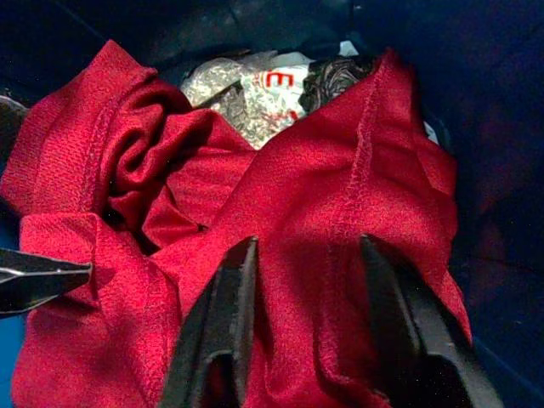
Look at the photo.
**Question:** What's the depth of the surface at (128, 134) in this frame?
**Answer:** 15.3 centimetres.

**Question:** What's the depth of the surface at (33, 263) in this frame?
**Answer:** 11.3 centimetres.

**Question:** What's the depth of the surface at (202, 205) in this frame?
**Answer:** 17.8 centimetres.

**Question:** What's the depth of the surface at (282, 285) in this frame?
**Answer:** 11.0 centimetres.

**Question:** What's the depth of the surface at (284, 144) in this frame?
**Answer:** 13.9 centimetres.

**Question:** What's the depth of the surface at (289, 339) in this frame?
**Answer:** 10.4 centimetres.

